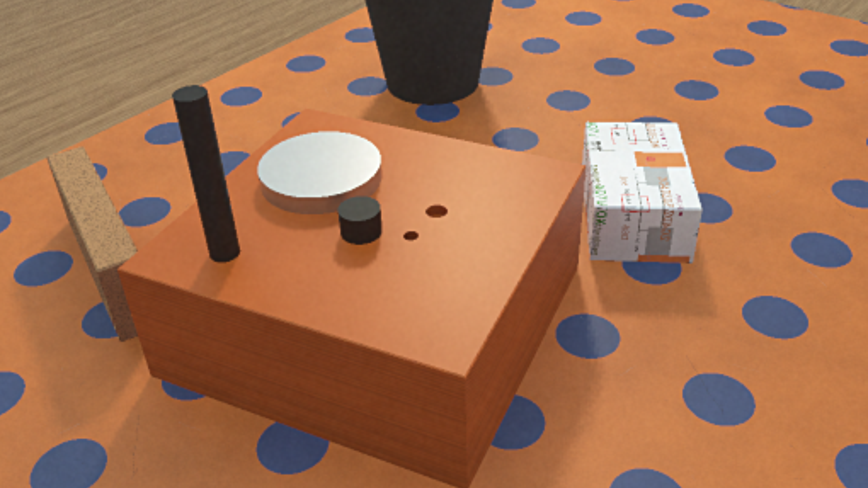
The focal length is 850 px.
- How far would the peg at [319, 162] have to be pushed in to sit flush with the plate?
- 0.008m
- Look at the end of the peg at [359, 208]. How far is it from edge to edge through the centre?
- 0.016m
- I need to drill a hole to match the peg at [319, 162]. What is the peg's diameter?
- 0.050m
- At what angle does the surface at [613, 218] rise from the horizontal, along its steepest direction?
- 90 degrees
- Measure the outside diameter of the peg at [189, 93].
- 0.011m
